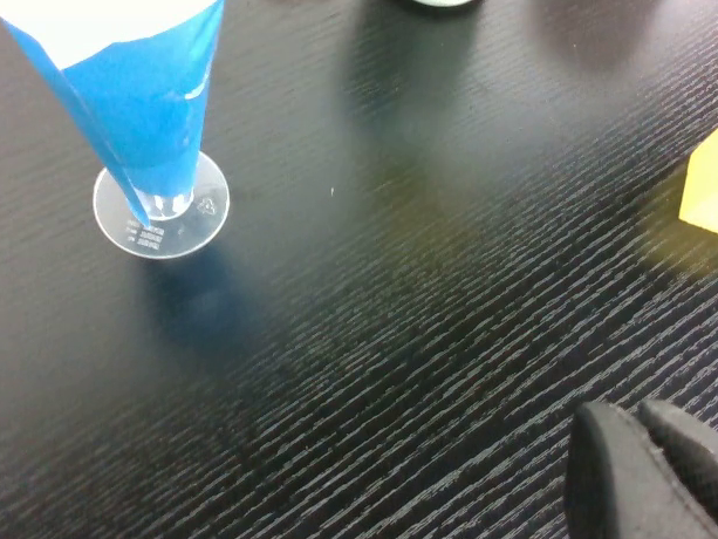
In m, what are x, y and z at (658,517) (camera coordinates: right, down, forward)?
(0.032, 0.027, 0.077)

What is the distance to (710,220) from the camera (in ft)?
1.02

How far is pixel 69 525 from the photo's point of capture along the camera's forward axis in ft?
0.76

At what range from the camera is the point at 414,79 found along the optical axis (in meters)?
0.33

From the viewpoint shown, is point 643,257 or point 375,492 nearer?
point 375,492

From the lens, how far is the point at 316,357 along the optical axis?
26.9 centimetres

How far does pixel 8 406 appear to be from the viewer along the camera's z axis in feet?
0.81

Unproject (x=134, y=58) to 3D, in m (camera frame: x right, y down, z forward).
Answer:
(-0.053, -0.050, 0.169)

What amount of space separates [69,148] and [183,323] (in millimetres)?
90

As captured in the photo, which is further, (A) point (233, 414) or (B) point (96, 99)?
(A) point (233, 414)

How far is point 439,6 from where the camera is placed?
355 millimetres

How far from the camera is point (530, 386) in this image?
27.6 centimetres

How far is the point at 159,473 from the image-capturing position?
0.798 ft

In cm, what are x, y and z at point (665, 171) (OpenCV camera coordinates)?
(14.1, -4.5, 33.0)

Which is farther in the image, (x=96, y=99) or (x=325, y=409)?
(x=325, y=409)

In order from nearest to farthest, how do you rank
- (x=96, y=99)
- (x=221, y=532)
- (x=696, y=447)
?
(x=696, y=447) → (x=96, y=99) → (x=221, y=532)

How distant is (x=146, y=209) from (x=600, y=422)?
0.692 ft

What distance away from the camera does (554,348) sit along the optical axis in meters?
0.28

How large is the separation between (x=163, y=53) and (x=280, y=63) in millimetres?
160

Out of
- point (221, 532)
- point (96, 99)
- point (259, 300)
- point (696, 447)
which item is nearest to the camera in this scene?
point (696, 447)

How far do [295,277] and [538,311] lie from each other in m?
0.10

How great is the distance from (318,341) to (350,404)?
0.03 m

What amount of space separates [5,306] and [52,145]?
2.78 inches
